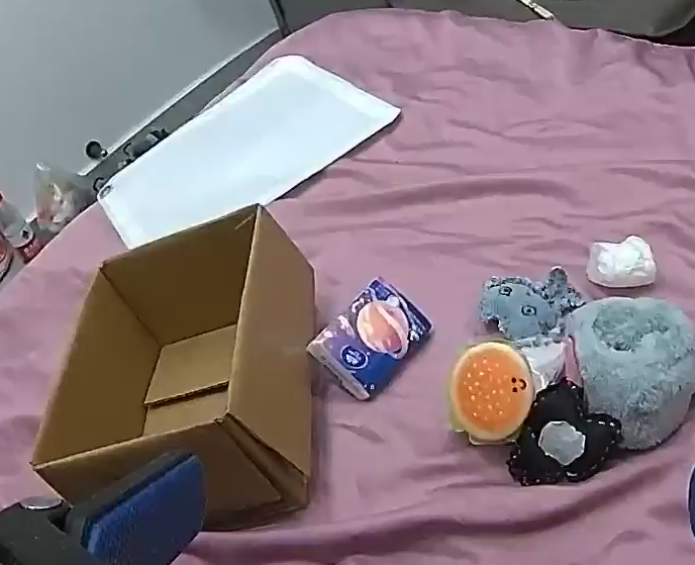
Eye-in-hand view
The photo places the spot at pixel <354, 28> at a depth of 36.8 in.
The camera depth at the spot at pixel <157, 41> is 71.2 in.
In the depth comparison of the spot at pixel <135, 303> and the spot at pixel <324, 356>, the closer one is the spot at pixel <324, 356>.
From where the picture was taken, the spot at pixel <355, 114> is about 30.6 in away.
